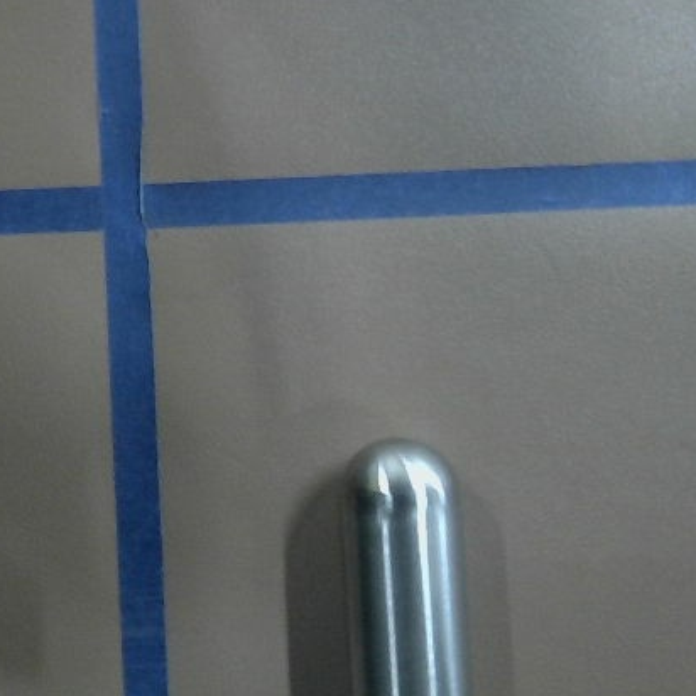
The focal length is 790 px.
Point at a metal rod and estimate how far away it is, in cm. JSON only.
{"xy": [402, 539], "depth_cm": 16.2}
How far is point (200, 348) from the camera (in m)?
0.172
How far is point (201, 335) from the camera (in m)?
0.172
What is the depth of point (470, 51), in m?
0.172
